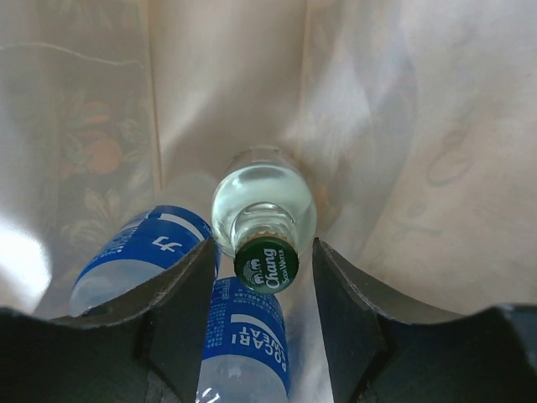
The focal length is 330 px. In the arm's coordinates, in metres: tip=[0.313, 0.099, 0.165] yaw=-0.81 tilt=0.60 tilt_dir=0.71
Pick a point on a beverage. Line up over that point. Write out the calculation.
Beverage: at (263, 217)
Where the gripper would land: (262, 248)
Gap right in the image ≈ 0.000 m
Gap up in the image ≈ 0.013 m
Image right, in the arm's axes = (cos(yaw), sin(yaw)) = (cos(-0.81), sin(-0.81)) = (0.689, -0.724)
Image up, in the arm's axes = (-sin(yaw), cos(yaw)) = (0.724, 0.689)
Move = gap right * image right + gap up * image up = 0.000 * (0.689, -0.724) + 0.013 * (0.724, 0.689) = (0.009, 0.009) m
Target = tip + move = (0.313, 0.099) + (0.009, 0.009) = (0.322, 0.108) m
Distance to move = sqrt(0.009^2 + 0.009^2) = 0.013 m
Already lined up (within 0.02 m)? 0.013 < 0.02, so yes
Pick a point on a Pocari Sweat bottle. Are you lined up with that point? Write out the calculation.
Pocari Sweat bottle: at (161, 234)
Where the gripper would land: (262, 248)
Gap right in the image ≈ -0.050 m
Gap up in the image ≈ 0.001 m
Image right, in the arm's axes = (cos(yaw), sin(yaw)) = (cos(-0.81), sin(-0.81)) = (0.689, -0.724)
Image up, in the arm's axes = (-sin(yaw), cos(yaw)) = (0.724, 0.689)
Move = gap right * image right + gap up * image up = -0.050 * (0.689, -0.724) + 0.001 * (0.724, 0.689) = (-0.034, 0.037) m
Target = tip + move = (0.313, 0.099) + (-0.034, 0.037) = (0.279, 0.136) m
Distance to move = sqrt((-0.034)^2 + 0.037^2) = 0.050 m
Lined up (within 0.02 m)? 0.050 >= 0.02, so no
